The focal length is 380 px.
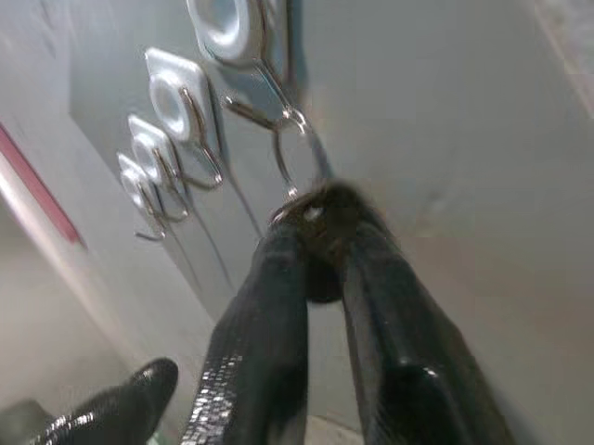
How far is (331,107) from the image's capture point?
0.107 meters

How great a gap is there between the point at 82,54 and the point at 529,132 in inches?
10.03

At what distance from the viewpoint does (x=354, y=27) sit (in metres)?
0.090

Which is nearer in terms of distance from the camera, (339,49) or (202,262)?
(339,49)

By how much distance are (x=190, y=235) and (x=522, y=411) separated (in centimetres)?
21.0

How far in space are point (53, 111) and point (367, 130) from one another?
0.354m

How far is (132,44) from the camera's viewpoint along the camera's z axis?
17.8 cm

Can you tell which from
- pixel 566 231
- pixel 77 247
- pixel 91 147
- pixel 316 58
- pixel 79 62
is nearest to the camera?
pixel 566 231

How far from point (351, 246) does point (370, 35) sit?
0.050 m

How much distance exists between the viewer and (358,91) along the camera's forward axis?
0.098m

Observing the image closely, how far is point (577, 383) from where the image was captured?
9.7 centimetres

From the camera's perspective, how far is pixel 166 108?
17.3cm

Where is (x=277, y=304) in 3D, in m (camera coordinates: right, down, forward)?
(-0.004, 0.015, 0.065)

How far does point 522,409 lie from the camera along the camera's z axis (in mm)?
115

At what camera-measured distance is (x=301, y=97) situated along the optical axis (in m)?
0.113

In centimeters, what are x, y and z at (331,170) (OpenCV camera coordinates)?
(1.1, -1.5, 11.8)

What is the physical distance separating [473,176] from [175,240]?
24.7 cm

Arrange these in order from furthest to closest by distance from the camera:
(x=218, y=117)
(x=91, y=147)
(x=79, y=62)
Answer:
(x=91, y=147) > (x=79, y=62) > (x=218, y=117)

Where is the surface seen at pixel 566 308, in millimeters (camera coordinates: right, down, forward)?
(64, 22, 89)

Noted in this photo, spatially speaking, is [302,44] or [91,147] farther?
[91,147]

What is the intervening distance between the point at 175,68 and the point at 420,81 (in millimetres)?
106

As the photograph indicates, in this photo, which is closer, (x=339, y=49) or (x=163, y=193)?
(x=339, y=49)

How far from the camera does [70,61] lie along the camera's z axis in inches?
9.99
